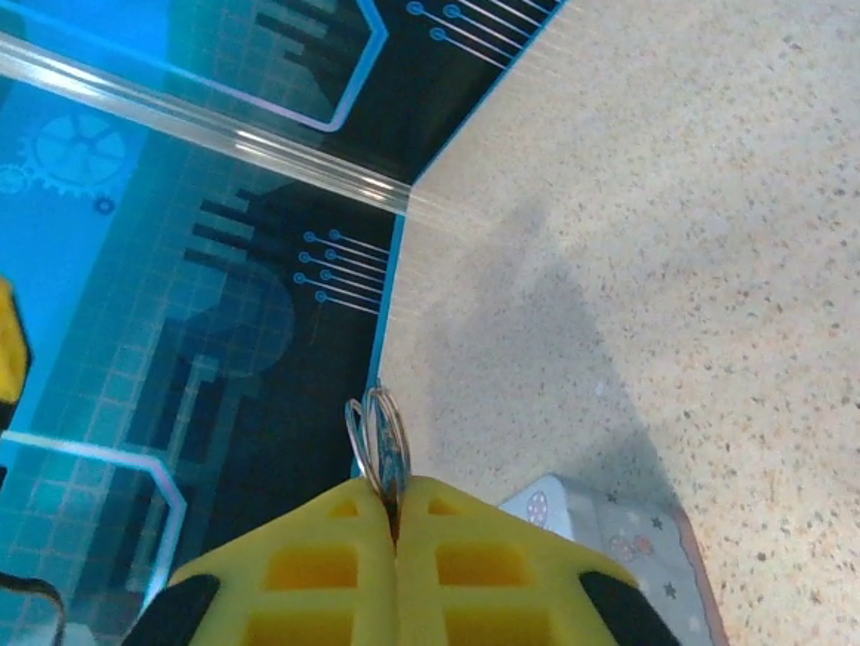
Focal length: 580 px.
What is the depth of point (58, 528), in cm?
67.7
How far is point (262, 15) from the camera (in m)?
0.725
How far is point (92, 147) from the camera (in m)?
0.843
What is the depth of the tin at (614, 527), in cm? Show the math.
True size ≈ 9.0 cm
Edge pixels: (546, 475), (716, 604)
Apparent size = √((716 - 546)² + (604 - 475)²) = 213 px
Distance = focal length × true size / apparent size = 580 × 9.0 / 213 = 24.5 cm
